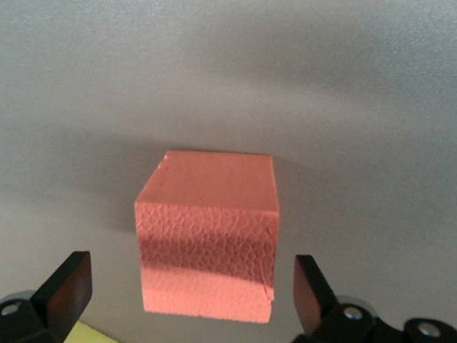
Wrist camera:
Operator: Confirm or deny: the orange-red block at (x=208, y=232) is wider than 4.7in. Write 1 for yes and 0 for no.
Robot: 0
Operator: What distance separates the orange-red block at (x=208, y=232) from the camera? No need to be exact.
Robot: 14cm
